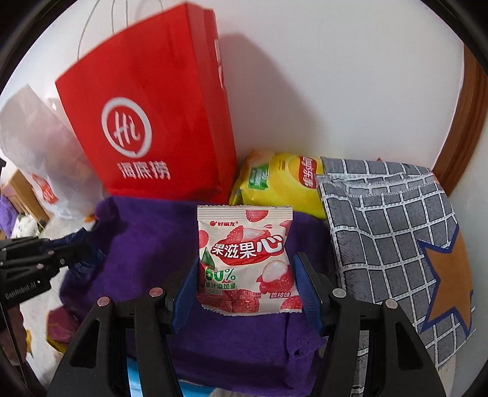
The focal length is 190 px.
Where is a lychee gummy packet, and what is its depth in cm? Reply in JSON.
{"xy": [244, 269], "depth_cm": 10.1}
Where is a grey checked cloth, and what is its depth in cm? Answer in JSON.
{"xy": [380, 207], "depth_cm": 21.7}
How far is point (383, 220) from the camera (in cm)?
20.9
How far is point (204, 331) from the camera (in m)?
0.165
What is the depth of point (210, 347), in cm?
15.2
